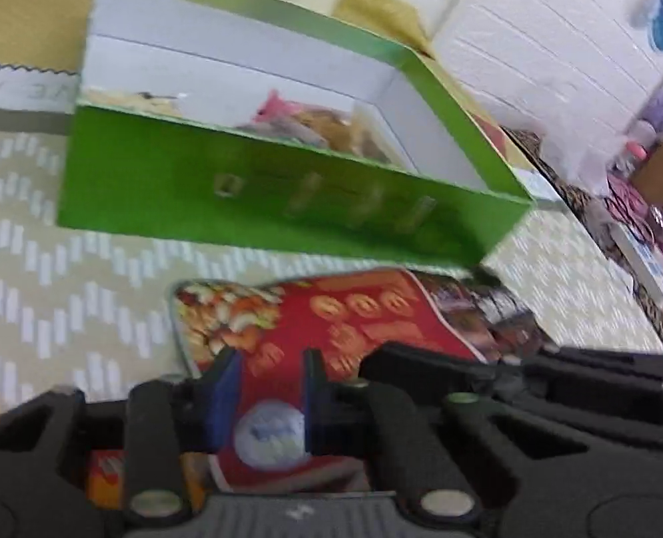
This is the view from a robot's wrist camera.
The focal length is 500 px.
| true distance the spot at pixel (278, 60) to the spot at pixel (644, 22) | 40.6 in. |
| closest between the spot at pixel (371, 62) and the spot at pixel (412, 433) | The spot at pixel (412, 433). |
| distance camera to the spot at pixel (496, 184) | 13.1 in. |
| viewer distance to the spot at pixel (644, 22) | 35.5 in. |
